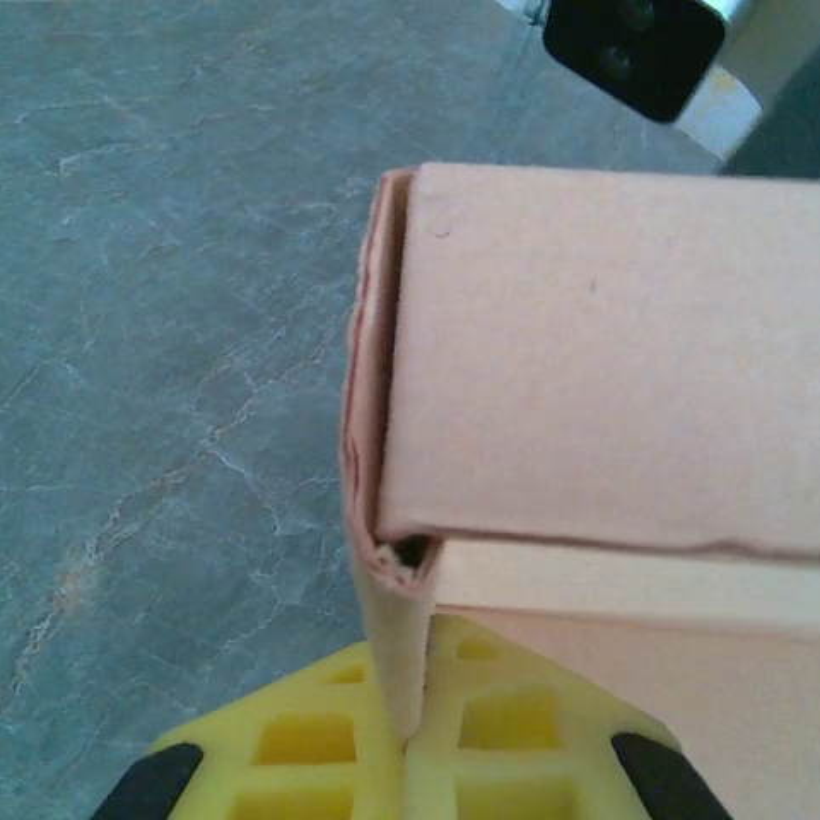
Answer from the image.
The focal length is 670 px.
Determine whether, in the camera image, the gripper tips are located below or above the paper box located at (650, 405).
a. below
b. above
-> a
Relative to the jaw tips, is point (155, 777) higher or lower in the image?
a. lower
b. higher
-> a
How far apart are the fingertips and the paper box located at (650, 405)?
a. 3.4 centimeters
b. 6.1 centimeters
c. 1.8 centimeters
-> b
